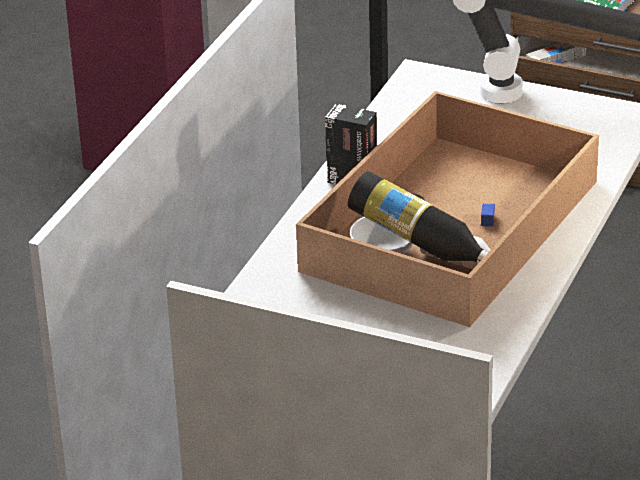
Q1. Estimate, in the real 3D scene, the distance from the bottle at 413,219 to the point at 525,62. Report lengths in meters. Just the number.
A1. 1.90

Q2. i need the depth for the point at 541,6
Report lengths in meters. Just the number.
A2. 4.92

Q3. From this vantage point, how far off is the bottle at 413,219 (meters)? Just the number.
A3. 4.44

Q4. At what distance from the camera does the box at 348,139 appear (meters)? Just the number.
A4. 4.73

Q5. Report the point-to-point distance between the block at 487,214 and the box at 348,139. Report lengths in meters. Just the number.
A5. 0.35

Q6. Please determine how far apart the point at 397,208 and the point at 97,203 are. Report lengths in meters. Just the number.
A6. 0.62

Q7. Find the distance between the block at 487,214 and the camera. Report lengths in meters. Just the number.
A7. 4.64

